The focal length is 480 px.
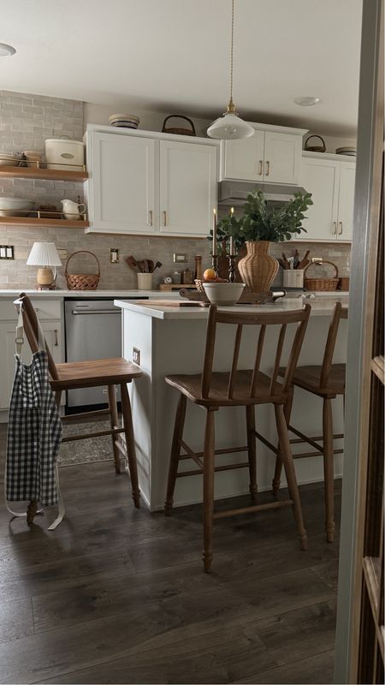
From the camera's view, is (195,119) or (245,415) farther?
(195,119)

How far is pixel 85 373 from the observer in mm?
2129

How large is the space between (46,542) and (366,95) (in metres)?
1.88

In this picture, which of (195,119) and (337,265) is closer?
(195,119)

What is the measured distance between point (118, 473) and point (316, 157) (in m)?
3.79

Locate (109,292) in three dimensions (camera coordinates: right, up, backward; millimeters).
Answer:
(-672, 407, -3891)

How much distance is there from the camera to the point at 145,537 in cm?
197

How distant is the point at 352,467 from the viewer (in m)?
0.91

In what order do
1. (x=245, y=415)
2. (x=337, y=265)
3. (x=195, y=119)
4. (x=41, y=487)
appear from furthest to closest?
(x=337, y=265), (x=195, y=119), (x=245, y=415), (x=41, y=487)

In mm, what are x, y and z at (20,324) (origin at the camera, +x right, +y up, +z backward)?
(-687, 73, -1905)

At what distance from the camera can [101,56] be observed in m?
3.38

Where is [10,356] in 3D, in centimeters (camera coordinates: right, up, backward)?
(-136, -11, -358)

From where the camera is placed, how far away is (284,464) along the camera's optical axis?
75.3 inches

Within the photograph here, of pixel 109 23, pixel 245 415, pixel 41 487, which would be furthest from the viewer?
pixel 109 23

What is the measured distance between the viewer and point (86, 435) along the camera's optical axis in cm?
218

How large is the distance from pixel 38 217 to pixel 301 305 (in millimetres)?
2613

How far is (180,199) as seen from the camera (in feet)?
14.2

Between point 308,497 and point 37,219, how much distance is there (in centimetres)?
305

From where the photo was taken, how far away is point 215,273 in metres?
2.23

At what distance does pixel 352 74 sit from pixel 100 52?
73.2 inches

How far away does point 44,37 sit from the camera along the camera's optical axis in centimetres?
311

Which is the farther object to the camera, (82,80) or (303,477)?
(82,80)

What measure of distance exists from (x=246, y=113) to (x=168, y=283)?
176cm
